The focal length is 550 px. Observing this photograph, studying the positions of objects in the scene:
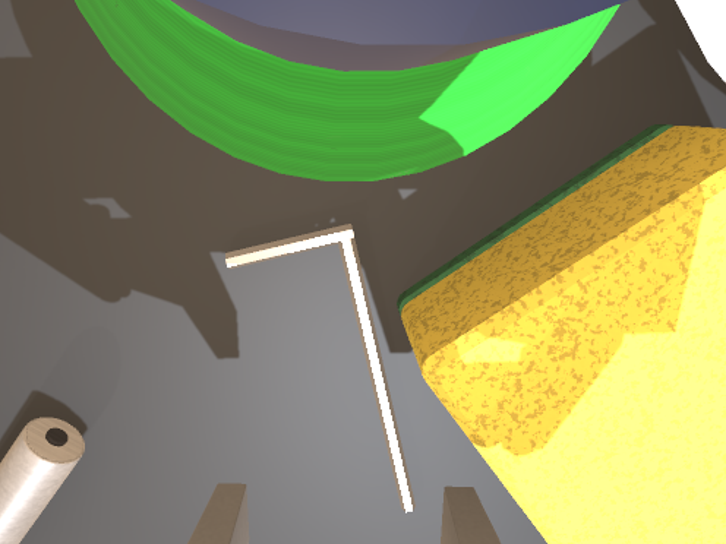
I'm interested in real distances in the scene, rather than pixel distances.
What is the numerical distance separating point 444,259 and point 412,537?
7.8 cm

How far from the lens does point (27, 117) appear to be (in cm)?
10.9

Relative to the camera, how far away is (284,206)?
0.388ft

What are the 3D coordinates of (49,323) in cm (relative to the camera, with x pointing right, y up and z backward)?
(-7.2, -1.2, -12.2)

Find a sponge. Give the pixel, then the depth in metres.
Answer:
(644, 378), 0.095 metres

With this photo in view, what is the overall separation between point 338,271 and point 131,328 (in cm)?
5.0

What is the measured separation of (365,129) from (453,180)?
8.6cm

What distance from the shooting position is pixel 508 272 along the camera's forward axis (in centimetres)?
10.1

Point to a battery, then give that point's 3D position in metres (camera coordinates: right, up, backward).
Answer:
(8,508), at (-0.081, -0.054, -0.119)

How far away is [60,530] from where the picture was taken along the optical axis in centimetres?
13.9

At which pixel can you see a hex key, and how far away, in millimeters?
[363,323], 124 millimeters

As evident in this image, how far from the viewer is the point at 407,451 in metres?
0.14

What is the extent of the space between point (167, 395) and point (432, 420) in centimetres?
6.5

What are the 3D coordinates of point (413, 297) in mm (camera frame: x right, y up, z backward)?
(11, -6, -120)

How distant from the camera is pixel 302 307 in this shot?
0.12 meters

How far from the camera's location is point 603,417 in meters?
0.10

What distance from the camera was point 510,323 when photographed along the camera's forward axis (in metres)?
0.09
